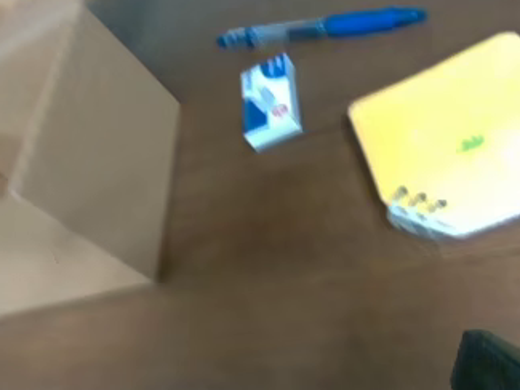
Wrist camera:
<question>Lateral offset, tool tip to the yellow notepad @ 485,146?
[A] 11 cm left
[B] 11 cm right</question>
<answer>[B]</answer>
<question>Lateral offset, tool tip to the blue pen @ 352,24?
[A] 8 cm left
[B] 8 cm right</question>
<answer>[B]</answer>
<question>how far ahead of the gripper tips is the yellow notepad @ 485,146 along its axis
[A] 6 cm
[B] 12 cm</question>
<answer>[B]</answer>
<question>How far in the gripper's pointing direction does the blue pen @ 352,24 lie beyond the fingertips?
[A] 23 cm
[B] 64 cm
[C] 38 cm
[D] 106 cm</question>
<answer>[A]</answer>
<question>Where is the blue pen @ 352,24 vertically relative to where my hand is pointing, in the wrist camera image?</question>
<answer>2 cm up</answer>
